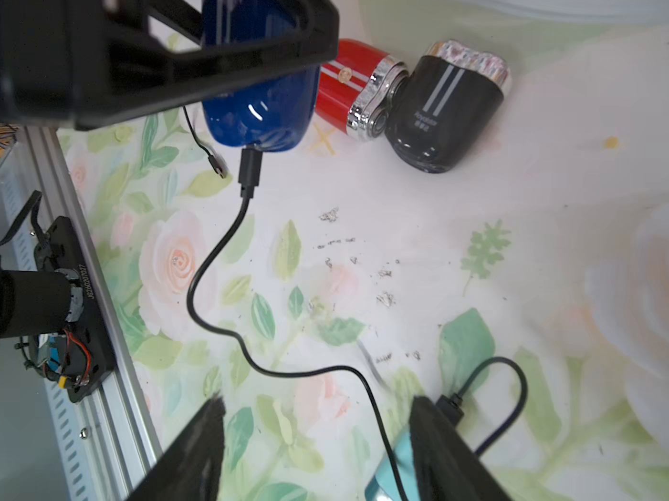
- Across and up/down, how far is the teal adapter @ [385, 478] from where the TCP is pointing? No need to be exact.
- Right by 4 cm; down by 13 cm
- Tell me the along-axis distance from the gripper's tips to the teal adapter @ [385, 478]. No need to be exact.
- 5 cm
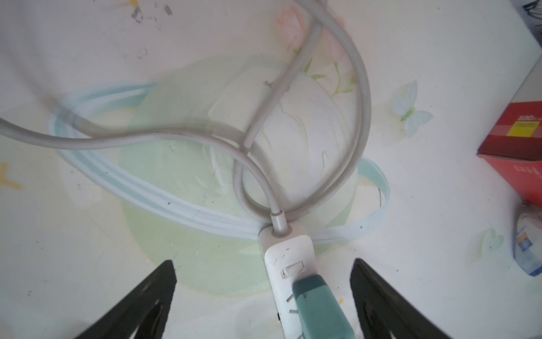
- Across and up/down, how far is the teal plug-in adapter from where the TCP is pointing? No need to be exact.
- Right by 4 cm; down by 5 cm
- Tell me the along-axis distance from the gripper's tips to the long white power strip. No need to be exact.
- 4 cm
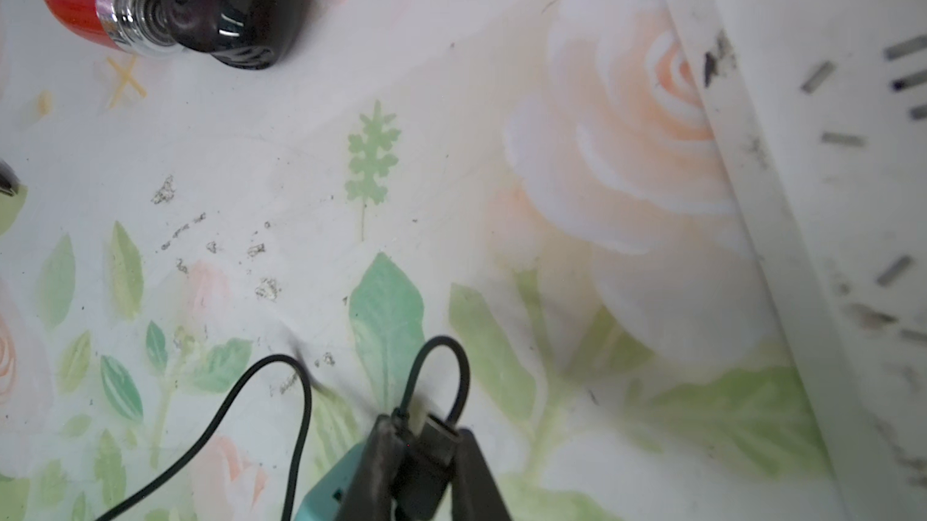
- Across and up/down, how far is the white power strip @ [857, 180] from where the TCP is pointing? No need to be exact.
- Right by 9 cm; up by 5 cm
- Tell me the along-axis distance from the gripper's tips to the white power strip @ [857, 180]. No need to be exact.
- 2 cm
